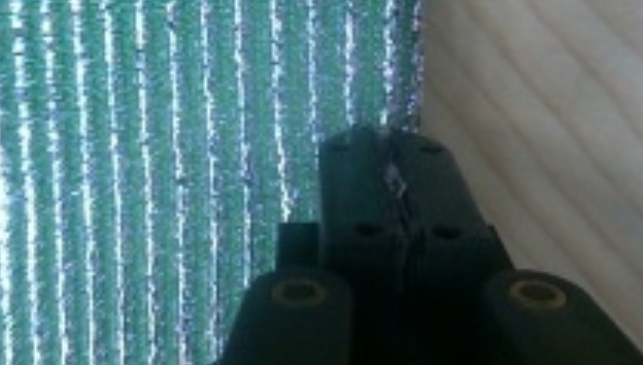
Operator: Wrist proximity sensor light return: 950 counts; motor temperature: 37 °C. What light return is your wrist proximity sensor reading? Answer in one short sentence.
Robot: My wrist proximity sensor reads 950 counts.
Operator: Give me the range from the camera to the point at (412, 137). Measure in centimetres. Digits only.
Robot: 11.0
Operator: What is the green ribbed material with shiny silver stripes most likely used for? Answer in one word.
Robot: Cleaning
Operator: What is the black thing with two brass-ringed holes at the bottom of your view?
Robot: My own gripper
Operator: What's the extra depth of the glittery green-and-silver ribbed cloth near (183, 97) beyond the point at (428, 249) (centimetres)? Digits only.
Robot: 3.7
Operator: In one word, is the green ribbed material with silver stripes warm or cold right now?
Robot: Unknown
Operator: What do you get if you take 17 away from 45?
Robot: Twenty-eight (28)
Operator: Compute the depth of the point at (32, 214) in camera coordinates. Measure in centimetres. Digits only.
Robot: 12.5
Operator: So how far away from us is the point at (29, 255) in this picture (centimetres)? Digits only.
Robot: 12.8
